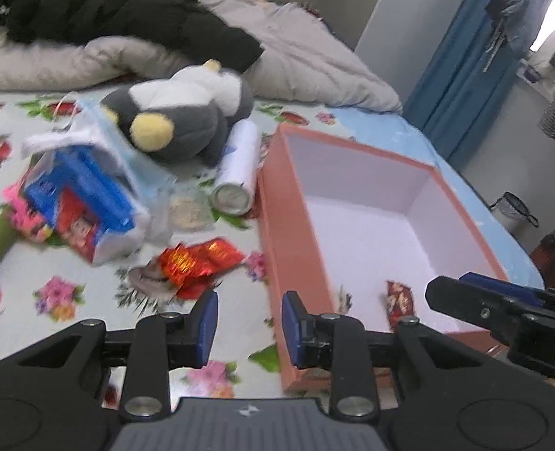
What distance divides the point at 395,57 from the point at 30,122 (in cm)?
223.4

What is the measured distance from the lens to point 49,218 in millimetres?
359

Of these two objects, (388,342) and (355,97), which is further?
(355,97)

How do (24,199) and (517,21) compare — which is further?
(517,21)

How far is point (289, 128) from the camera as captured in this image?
1.663ft

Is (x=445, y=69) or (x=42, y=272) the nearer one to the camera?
(x=42, y=272)

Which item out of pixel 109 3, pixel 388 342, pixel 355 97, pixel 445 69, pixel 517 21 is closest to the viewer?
pixel 388 342

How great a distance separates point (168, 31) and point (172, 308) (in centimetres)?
53.4

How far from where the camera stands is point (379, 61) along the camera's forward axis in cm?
207.7

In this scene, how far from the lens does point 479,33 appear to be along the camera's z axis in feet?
6.290

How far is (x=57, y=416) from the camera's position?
4.9 centimetres

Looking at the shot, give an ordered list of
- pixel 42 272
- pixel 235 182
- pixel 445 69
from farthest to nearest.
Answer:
pixel 445 69 > pixel 235 182 > pixel 42 272

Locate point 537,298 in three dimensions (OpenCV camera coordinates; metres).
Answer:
(0.155, 0.044, 0.169)

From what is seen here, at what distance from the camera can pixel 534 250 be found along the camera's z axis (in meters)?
1.529

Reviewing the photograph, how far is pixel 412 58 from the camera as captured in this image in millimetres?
2180

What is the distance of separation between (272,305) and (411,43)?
227.9cm

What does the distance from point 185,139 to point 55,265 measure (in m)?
0.232

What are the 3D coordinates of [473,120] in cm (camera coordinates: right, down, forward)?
(136.1, -70.5, 213.6)

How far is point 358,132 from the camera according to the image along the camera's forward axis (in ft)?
2.880

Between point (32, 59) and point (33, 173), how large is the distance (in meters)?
0.377

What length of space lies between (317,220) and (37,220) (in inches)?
15.79

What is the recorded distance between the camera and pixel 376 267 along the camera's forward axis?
0.534 m

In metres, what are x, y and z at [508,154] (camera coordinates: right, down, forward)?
(1.596, -0.468, 2.062)
